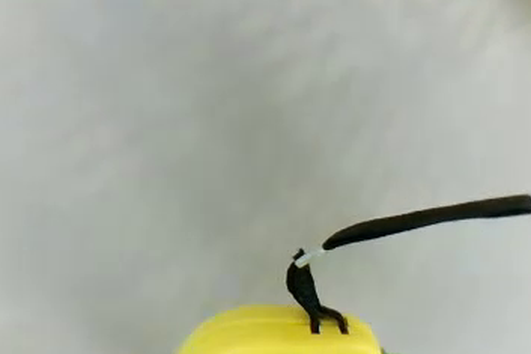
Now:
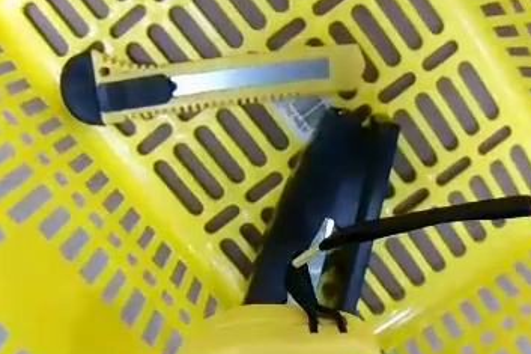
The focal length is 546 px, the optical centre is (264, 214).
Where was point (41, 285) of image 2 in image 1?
out of view
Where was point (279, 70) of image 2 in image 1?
out of view
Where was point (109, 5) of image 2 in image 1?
out of view
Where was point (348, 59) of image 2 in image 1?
out of view
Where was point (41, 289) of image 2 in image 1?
out of view
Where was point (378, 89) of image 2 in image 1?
out of view
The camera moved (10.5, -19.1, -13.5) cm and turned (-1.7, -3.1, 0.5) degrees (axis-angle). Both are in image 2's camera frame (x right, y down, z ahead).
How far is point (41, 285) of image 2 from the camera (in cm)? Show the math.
In image 1: out of view, so can't triangulate
Depth by eye: about 17.9 cm
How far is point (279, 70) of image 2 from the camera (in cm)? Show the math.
In image 1: out of view, so can't triangulate
Depth by eye: about 24.8 cm
